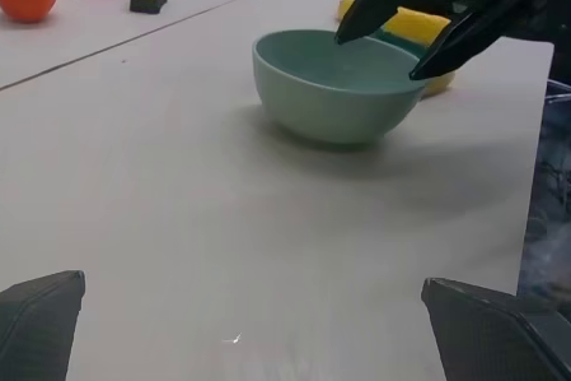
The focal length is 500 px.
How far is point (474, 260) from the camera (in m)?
0.276
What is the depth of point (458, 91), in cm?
46.9
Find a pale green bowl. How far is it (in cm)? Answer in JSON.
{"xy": [318, 100], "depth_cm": 32.3}
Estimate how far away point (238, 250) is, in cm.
26.5
